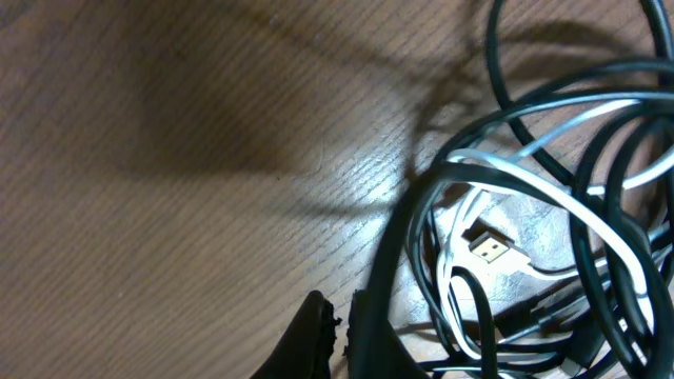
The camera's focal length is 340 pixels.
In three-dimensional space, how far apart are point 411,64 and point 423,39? around 1.0 cm
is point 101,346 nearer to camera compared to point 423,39 no
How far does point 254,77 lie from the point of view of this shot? around 13.5 cm
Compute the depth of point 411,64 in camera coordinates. around 13.5 cm
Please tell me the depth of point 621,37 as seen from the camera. around 13.4 cm
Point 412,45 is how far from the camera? around 13.3 cm
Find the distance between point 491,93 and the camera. around 13.9 cm
